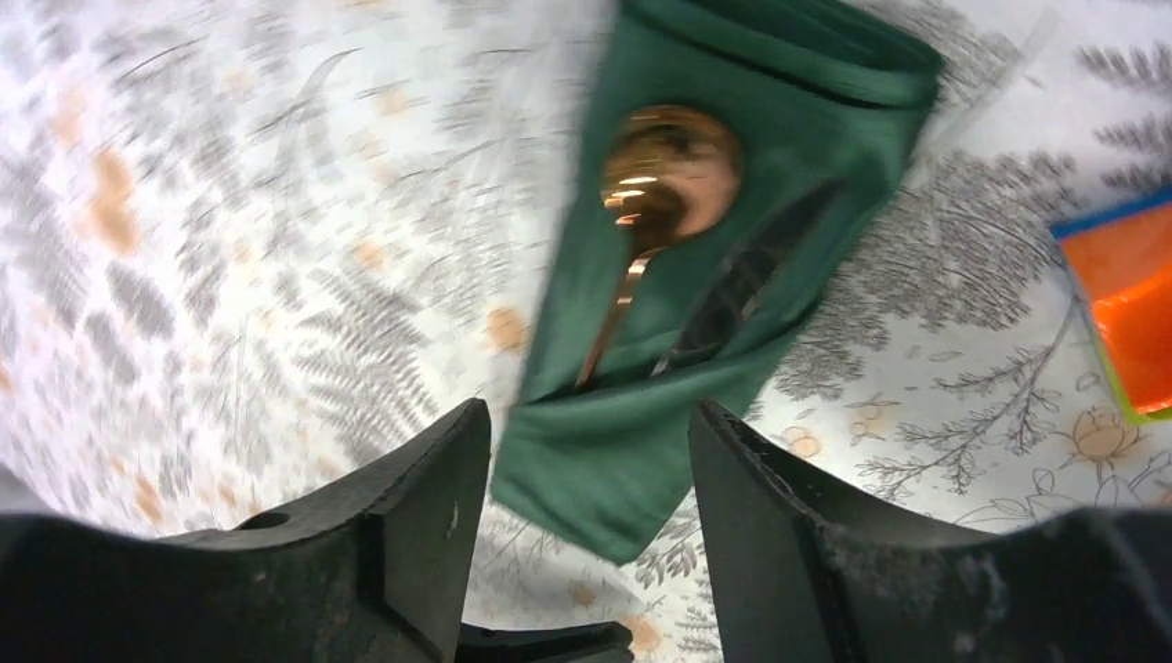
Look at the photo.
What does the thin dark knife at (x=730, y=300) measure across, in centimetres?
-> 1.6 cm
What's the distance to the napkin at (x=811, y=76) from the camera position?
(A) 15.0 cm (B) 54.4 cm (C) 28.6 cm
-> A
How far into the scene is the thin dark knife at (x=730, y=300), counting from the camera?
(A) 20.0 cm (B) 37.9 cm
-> A
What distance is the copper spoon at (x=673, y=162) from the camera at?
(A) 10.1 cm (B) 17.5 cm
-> B
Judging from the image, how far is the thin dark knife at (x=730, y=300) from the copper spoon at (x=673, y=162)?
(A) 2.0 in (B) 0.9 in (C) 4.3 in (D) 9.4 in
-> A
